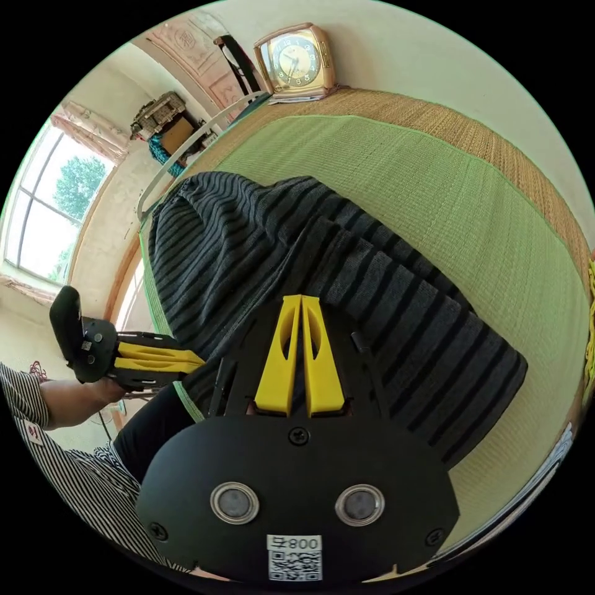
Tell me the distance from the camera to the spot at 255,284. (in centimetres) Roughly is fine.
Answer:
18 centimeters.
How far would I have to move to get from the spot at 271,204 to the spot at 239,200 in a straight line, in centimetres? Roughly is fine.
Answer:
8 centimeters.
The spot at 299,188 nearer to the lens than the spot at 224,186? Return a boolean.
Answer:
True
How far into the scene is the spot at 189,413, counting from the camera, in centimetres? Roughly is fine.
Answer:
17 centimeters.
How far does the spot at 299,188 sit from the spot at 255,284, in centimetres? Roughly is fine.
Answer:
11 centimeters.
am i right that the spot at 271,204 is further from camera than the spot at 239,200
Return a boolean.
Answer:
False
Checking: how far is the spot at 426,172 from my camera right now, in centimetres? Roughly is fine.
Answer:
15 centimeters.
